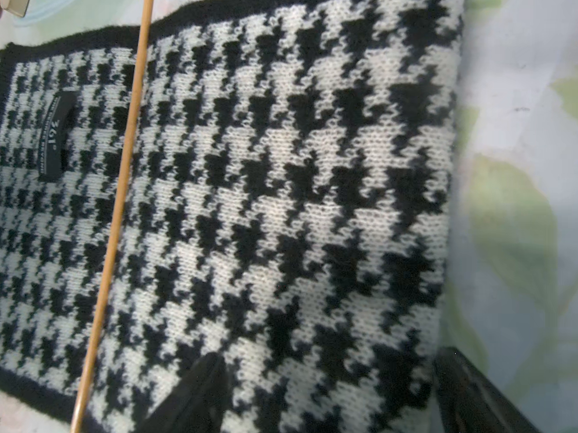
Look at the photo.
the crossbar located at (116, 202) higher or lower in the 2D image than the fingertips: Higher.
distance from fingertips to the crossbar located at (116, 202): 13.8 centimetres.
